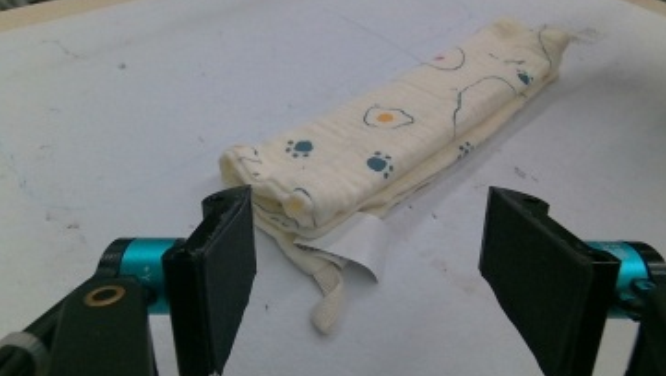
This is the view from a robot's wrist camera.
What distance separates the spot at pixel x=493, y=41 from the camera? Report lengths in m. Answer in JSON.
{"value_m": 0.334}
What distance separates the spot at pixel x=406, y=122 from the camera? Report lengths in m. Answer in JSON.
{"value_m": 0.236}
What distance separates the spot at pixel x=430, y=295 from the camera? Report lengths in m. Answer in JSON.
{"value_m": 0.191}
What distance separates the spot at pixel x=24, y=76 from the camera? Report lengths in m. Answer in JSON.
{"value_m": 0.272}
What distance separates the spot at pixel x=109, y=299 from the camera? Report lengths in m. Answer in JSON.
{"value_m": 0.065}
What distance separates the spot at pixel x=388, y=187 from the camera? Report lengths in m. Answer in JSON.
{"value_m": 0.213}
